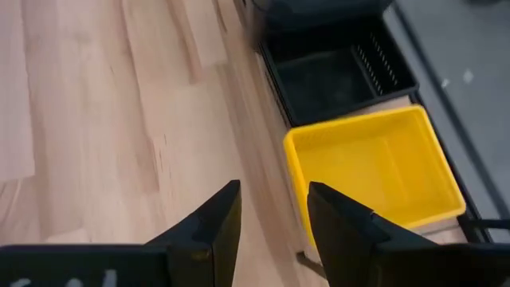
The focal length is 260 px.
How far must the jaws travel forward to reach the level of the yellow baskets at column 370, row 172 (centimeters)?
19.9 cm
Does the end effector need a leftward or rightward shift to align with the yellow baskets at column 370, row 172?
right
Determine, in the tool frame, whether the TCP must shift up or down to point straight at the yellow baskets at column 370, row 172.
down
